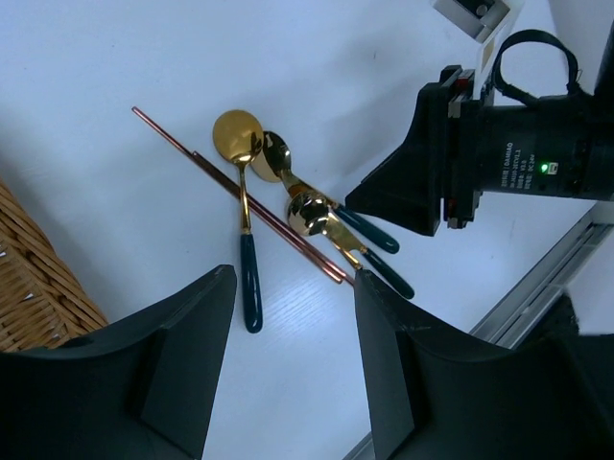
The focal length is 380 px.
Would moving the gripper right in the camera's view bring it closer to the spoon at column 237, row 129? No
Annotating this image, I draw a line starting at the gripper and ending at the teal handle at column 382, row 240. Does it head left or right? Right
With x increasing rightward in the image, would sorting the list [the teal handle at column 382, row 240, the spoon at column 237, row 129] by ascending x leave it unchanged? No
